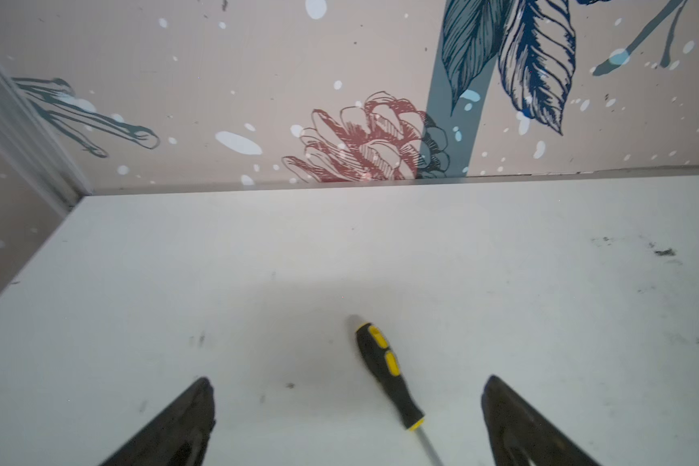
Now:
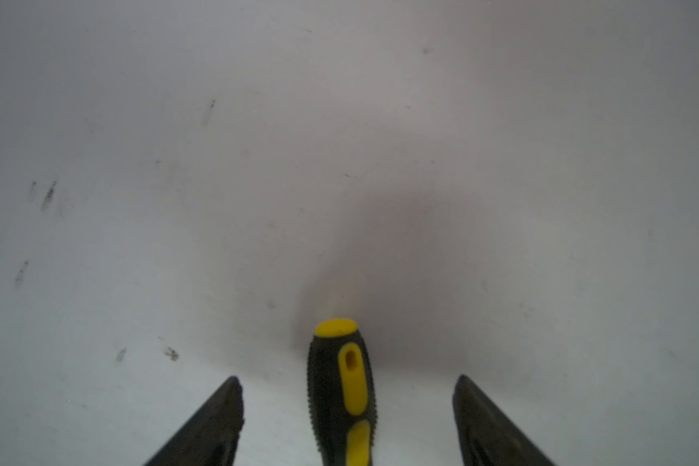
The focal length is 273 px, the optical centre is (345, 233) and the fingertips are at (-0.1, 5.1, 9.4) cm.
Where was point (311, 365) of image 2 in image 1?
[359, 340]
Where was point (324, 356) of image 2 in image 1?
[362, 331]
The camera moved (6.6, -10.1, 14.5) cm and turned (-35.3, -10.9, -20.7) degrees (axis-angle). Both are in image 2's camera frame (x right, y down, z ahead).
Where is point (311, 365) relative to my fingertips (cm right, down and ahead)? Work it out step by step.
Same point in image 1: (359, 340)
Lens distortion: small
With the camera's turn undone = (359, 340) rotated by (35.3, 10.9, 20.7) degrees = (403, 177)
Disparity in y = 177 − 365 = -188 px
Pixels from centre = 177 − 233 = -56 px
Depth = (focal length × move down − pixels from centre × move ahead) / disparity = (273 × (-10.1) − (-56) × 14.5) / (-188) = (-2757.3 − (-812)) / (-188) = -1945.3 / (-188) = 10.3 cm
Right of the camera ≈ -1.3 cm
Down from the camera ≈ 4.7 cm
Offset = (right, down, depth) − fingertips = (-1.3, 4.7, 10.3) − (-0.1, 5.1, 9.4) = (-1.2, -0.4, 0.9) cm
If I closed now, would that point be between the fingertips? maybe
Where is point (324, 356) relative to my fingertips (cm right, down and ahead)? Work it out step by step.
Same point in image 1: (362, 331)
Lens distortion: small
With the camera's turn undone = (362, 331) rotated by (35.3, 10.9, 20.7) degrees = (410, 170)
Disparity in y = 170 − 356 = -186 px
Pixels from centre = 170 − 233 = -63 px
Depth = (focal length × move down − pixels from centre × move ahead) / disparity = (273 × (-10.1) − (-63) × 14.5) / (-186) = (-2757.3 − (-913.5)) / (-186) = -1843.8 / (-186) = 9.9 cm
Right of the camera ≈ -0.8 cm
Down from the camera ≈ 4.2 cm
Offset = (right, down, depth) − fingertips = (-0.8, 4.2, 9.9) − (-0.1, 5.1, 9.4) = (-0.7, -0.9, 0.5) cm
If I closed now, would that point be between the fingertips? maybe
